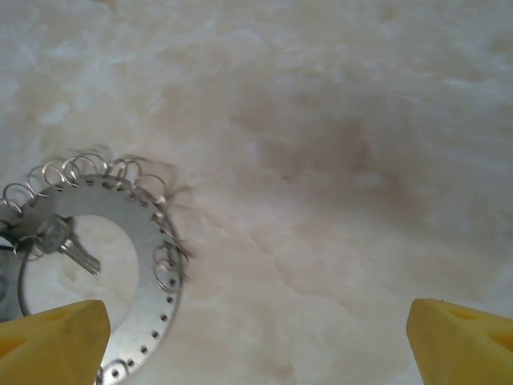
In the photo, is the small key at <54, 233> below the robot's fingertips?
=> nope
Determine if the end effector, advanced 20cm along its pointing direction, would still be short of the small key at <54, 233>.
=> nope
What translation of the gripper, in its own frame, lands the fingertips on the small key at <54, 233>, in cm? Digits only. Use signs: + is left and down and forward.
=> (+14.3, +4.7, +11.9)
